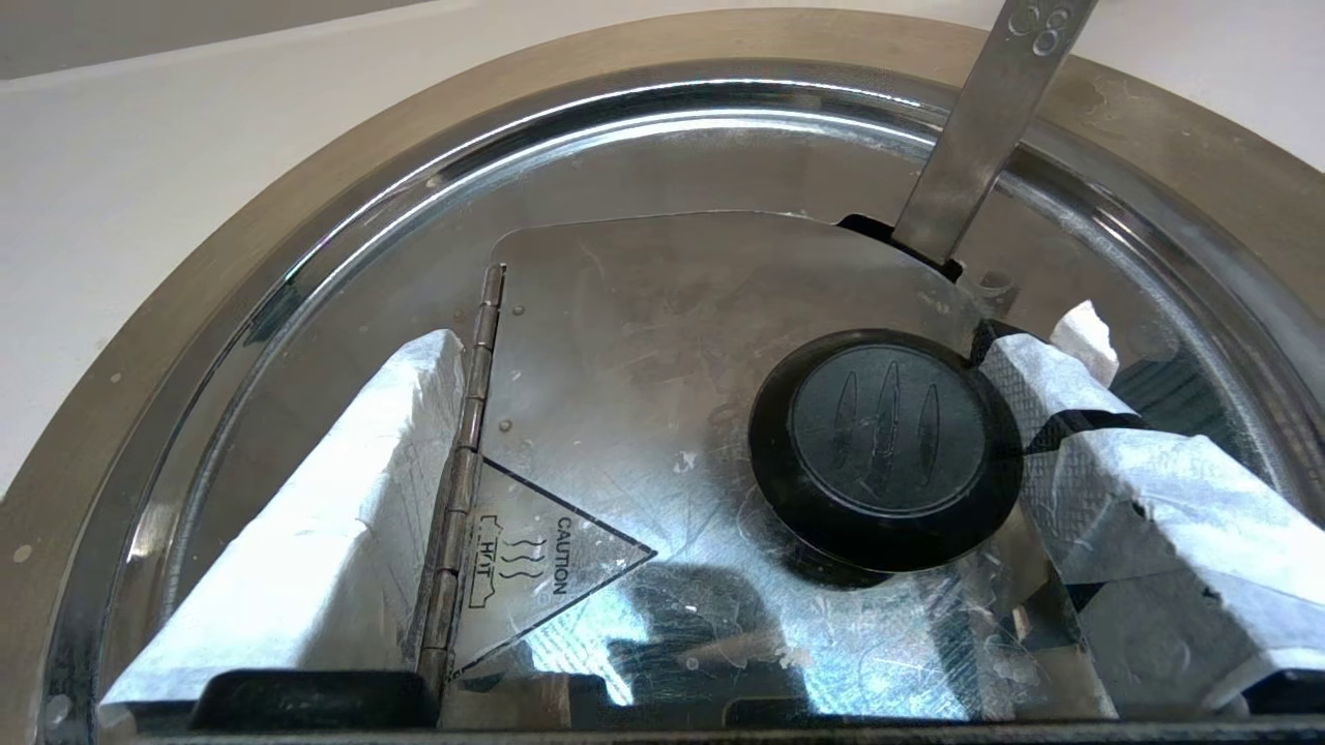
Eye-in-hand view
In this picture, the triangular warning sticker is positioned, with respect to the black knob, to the left.
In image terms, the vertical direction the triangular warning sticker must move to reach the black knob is up.
